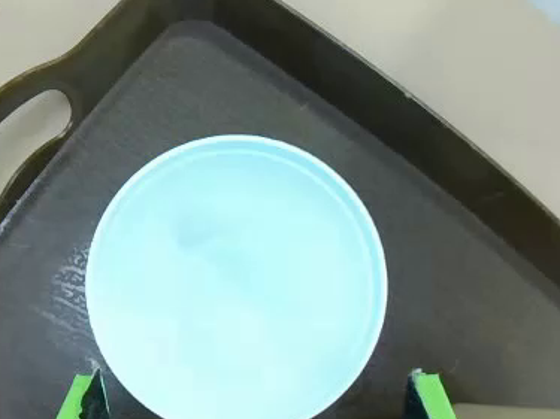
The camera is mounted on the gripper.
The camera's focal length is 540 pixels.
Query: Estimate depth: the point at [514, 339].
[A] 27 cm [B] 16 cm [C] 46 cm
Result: A
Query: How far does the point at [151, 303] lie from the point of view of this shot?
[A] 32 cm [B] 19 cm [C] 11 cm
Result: B
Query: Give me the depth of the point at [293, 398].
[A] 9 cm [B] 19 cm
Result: B
